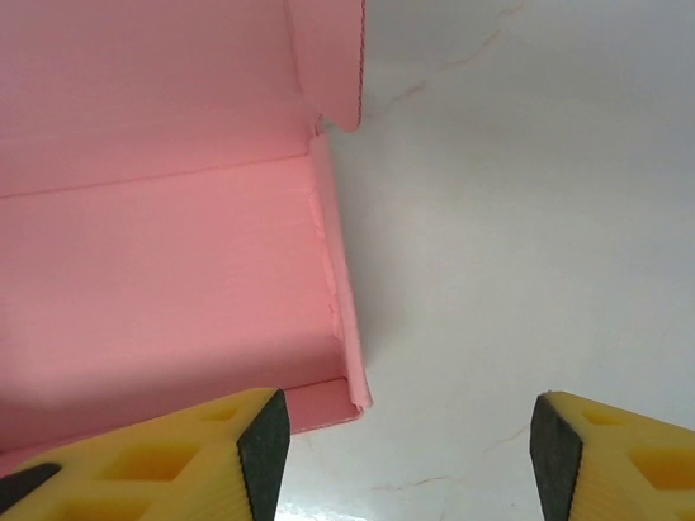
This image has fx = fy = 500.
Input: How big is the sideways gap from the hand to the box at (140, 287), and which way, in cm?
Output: 11.1 cm to the left.
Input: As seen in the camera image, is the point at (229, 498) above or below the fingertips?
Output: In the camera image, the point at (229, 498) is below the fingertips.
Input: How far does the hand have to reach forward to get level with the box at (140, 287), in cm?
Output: Something like 10.2 cm.
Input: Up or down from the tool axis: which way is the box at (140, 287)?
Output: You'd move down.
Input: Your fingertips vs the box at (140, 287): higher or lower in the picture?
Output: In the picture, the fingertips appear lower than the box at (140, 287).
